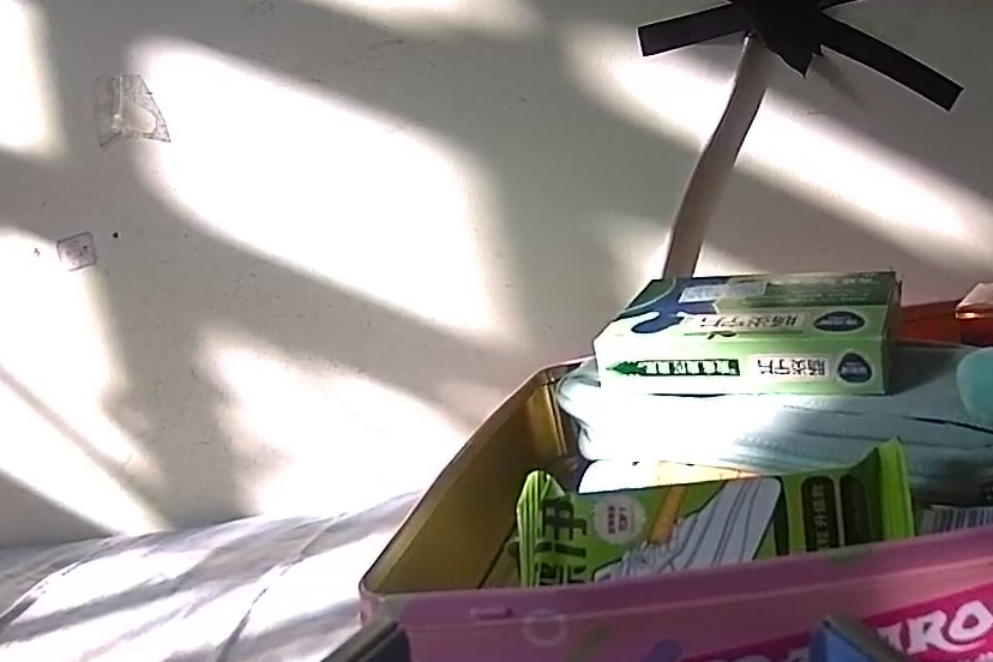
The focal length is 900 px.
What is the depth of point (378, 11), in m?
0.50
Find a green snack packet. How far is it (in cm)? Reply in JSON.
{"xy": [576, 536], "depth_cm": 29.8}
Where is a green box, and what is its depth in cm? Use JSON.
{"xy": [735, 331], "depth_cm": 37.1}
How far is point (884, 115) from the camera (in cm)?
51.0
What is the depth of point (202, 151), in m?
0.52
